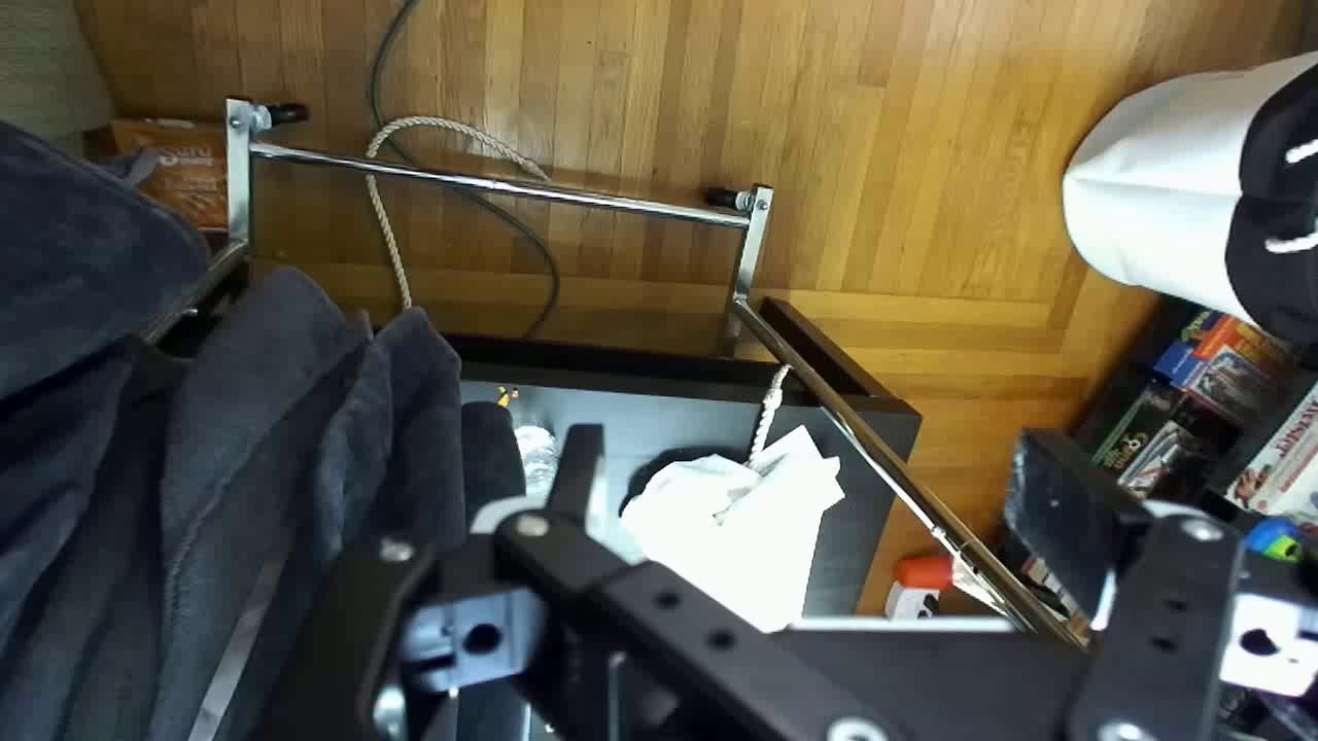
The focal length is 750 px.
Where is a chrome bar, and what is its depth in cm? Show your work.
Pixel: (496, 186)
Edge pixels: (251, 149), (750, 221)
Apparent size = sqrt((750 - 251)^2 + (221 - 149)^2) = 504 px
True size: about 68.9 cm
Depth = focal length * true size / apparent size = 750 * 68.9 / 504 = 102.5 cm
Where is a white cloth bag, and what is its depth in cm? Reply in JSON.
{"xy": [1187, 181], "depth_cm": 116.2}
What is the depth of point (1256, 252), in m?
1.078
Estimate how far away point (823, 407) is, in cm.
89.4
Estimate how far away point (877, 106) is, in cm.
127.8
